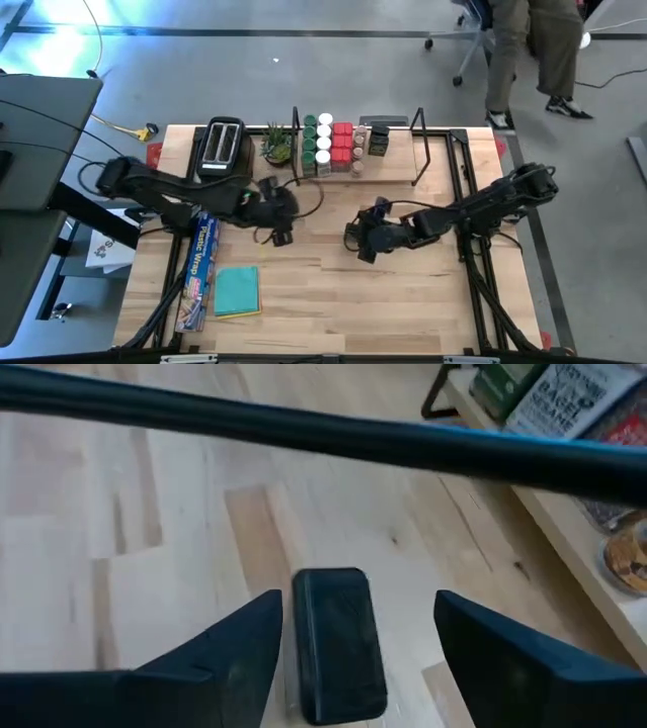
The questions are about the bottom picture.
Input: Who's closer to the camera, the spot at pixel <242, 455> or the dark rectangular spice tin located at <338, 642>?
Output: The dark rectangular spice tin located at <338, 642>
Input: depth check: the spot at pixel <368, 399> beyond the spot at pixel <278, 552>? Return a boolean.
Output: True
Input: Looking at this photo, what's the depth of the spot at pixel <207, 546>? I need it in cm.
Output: Approx. 21.8cm
